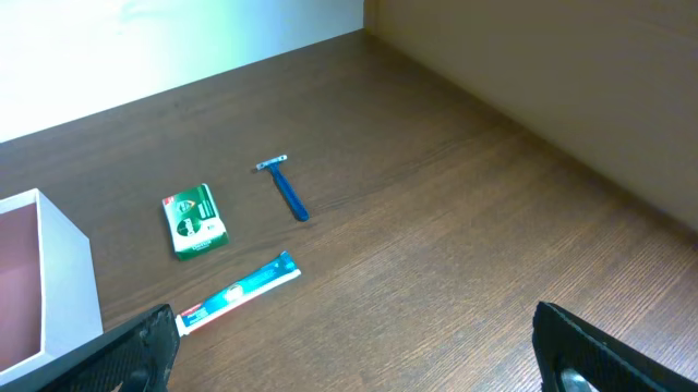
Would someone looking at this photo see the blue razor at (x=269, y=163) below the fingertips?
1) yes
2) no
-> 2) no
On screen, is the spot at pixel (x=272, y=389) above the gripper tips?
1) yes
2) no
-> 2) no
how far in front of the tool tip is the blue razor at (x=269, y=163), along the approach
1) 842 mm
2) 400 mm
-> 2) 400 mm
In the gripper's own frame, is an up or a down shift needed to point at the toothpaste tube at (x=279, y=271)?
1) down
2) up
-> 1) down
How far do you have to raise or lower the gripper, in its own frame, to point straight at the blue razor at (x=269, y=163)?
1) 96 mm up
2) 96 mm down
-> 2) 96 mm down
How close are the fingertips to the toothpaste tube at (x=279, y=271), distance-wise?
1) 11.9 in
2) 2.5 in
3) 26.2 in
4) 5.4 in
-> 1) 11.9 in
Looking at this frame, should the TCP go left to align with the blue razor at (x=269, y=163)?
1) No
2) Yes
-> 2) Yes
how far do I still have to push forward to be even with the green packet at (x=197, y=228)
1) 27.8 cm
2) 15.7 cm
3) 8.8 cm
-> 1) 27.8 cm
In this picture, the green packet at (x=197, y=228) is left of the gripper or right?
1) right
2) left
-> 2) left
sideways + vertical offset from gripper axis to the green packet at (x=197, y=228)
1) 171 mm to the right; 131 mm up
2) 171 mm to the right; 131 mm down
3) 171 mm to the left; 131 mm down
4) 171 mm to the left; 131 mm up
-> 3) 171 mm to the left; 131 mm down
